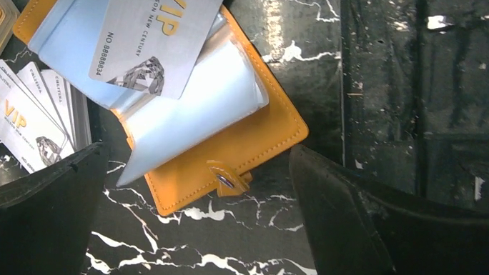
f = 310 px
Measured from the fingertips, the white VIP credit card near column 166, row 0 is 7.6cm away.
